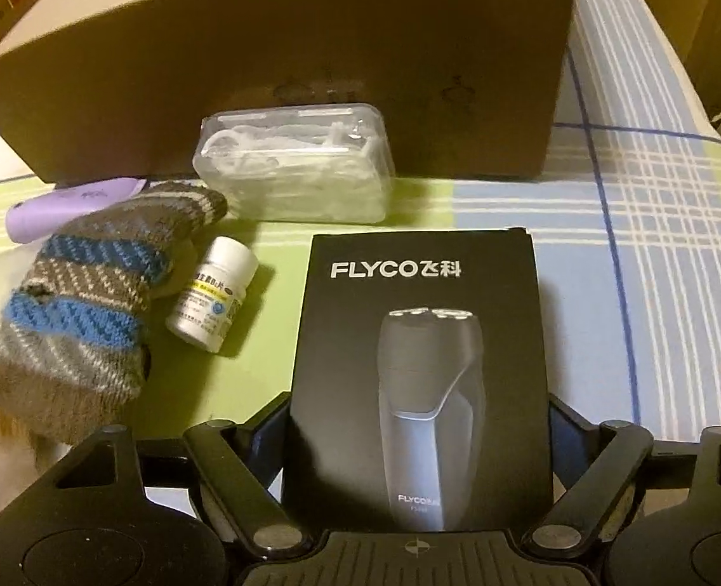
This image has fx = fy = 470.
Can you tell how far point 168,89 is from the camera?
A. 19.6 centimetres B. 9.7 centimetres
A. 19.6 centimetres

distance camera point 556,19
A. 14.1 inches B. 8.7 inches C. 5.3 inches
C. 5.3 inches

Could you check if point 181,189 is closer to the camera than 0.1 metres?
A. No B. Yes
A. No

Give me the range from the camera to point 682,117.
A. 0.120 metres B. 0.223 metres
B. 0.223 metres

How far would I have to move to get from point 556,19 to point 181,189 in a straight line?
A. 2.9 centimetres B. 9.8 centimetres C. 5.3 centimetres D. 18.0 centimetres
D. 18.0 centimetres

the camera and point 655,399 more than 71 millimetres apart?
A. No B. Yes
B. Yes

